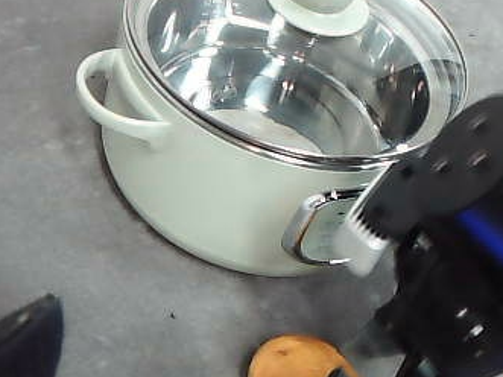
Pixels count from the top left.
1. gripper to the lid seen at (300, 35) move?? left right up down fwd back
Right by 0.003 m, up by 0.000 m, forward by 0.331 m.
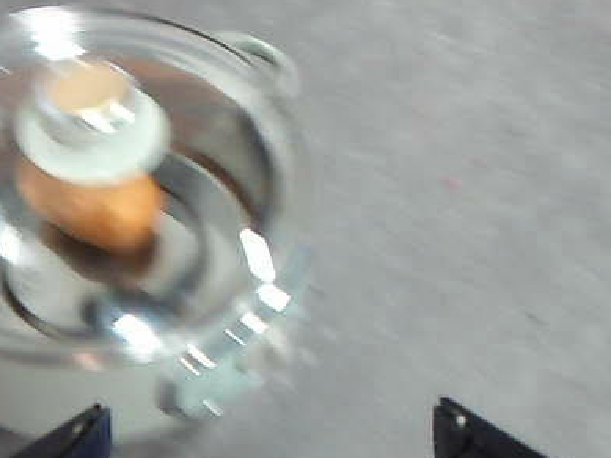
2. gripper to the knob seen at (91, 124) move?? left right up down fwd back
Left by 0.088 m, up by 0.022 m, forward by 0.238 m.
